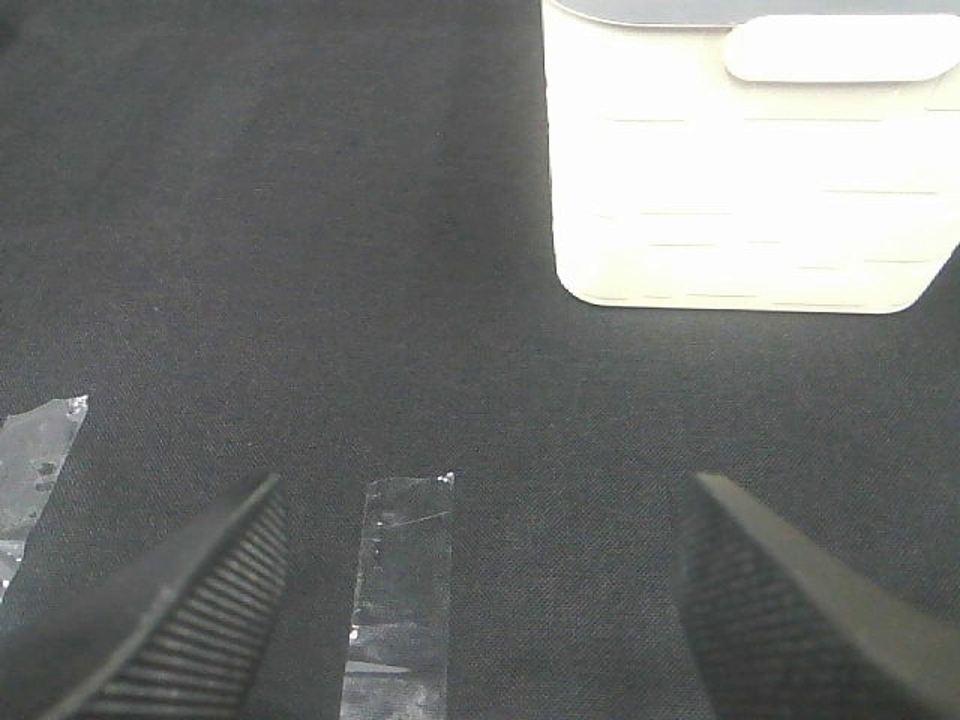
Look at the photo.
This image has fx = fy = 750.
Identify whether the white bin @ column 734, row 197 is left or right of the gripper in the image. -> Right
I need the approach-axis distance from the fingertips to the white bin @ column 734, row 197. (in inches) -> 9.9 in
